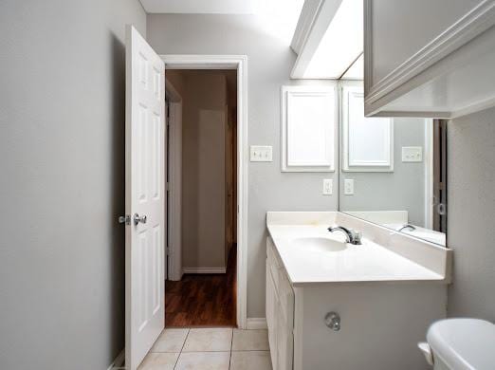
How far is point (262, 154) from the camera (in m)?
2.127
